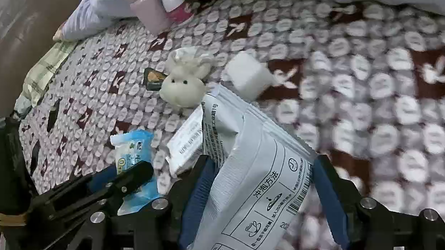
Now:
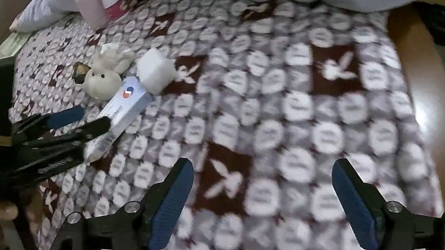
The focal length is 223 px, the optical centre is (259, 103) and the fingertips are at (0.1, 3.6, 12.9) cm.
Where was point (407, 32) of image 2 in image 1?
out of view
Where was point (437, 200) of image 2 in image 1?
out of view
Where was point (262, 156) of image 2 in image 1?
[380, 160]
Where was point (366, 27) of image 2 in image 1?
out of view
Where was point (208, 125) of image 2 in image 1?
[323, 132]
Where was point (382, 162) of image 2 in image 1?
out of view
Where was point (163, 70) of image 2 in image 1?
[261, 74]
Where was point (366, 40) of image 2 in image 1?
out of view
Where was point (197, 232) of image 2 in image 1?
[322, 241]
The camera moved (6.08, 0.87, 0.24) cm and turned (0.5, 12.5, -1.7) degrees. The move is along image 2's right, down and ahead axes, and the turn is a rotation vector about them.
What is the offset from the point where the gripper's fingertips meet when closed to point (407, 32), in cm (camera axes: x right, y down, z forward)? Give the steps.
Same point in image 1: out of view, so can't triangulate
Estimated depth ≈ 22.1 cm
Right of the camera ≈ 18.3 cm
Down from the camera ≈ -8.8 cm
Offset = (right, down, depth) − fingertips = (18.3, -8.8, 22.1) − (0.1, 3.6, 12.9) = (18.2, -12.4, 9.2) cm
Between the fingers? no
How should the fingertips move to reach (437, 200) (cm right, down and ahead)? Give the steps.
Same point in image 1: out of view, so can't triangulate
Estimated depth ≈ 11.0 cm
Right of the camera ≈ 12.8 cm
Down from the camera ≈ 7.0 cm
Offset = (right, down, depth) − fingertips = (12.8, 7.0, 11.0) − (0.1, 3.6, 12.9) = (12.7, 3.4, -1.9) cm
Between the fingers? no
